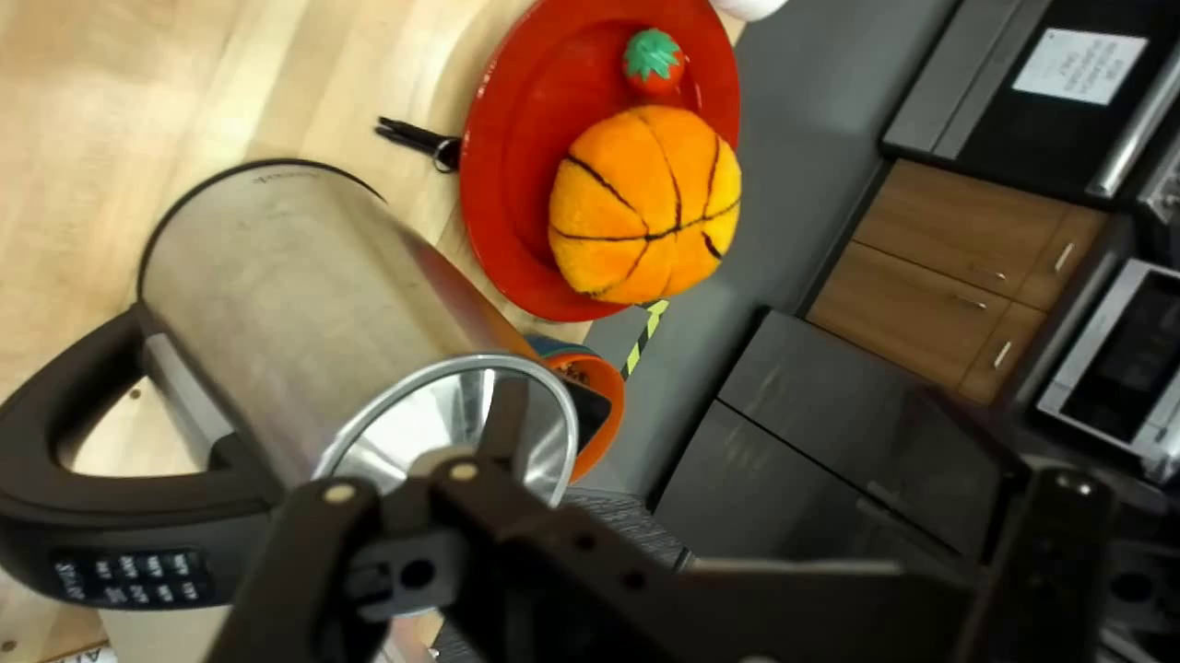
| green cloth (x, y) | Green cloth not visible |
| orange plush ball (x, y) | <645, 199> |
